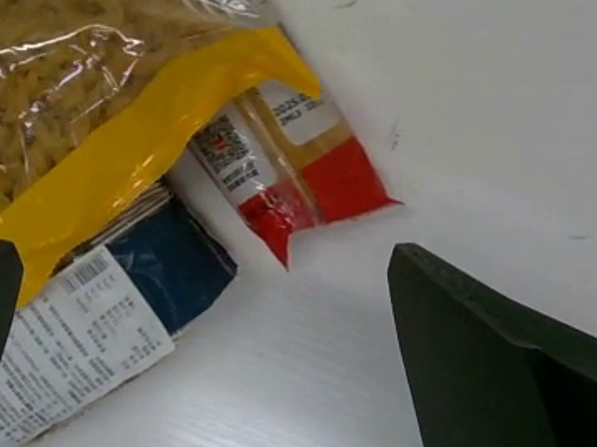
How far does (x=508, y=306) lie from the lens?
108 mm

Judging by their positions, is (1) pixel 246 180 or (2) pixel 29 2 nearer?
(2) pixel 29 2

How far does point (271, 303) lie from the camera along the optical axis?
0.360 m

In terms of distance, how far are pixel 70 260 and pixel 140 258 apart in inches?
1.21

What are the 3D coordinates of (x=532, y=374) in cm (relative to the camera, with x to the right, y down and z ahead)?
(2.8, 1.8, 8.4)

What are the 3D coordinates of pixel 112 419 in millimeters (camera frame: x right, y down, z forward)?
(-101, 106, 352)

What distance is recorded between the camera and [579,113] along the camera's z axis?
37.9cm

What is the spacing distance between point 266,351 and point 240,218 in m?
0.075

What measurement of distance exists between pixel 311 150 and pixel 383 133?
6.4cm

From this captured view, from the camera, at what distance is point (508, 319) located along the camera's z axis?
0.101 m

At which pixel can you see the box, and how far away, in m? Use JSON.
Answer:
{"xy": [97, 309], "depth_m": 0.287}

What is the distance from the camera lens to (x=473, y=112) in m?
0.368

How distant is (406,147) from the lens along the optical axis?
36.4cm

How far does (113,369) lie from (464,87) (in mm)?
236

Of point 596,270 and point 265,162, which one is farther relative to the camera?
point 596,270

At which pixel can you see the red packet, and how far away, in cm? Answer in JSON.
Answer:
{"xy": [296, 160], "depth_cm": 31.0}

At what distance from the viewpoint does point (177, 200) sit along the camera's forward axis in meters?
0.310

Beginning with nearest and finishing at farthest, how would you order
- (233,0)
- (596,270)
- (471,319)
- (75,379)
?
(471,319) → (233,0) → (75,379) → (596,270)

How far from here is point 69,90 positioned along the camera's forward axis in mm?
249
